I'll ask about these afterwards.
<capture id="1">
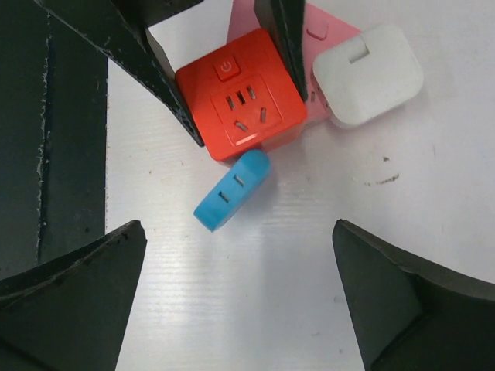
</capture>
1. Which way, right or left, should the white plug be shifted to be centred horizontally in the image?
left
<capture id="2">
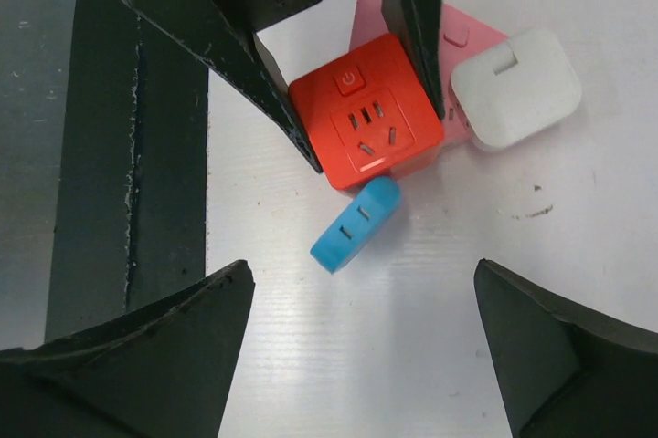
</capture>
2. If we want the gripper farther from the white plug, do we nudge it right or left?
left
